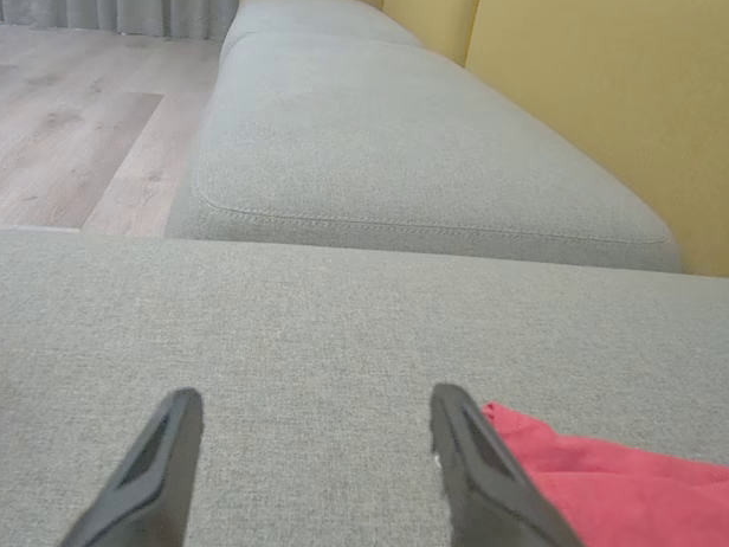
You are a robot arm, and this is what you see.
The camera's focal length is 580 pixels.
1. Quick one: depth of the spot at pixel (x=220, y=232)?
56 cm
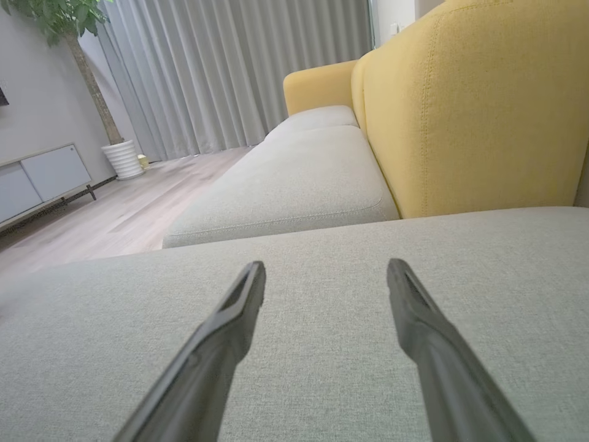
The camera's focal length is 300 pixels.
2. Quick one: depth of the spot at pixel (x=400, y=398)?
20 cm
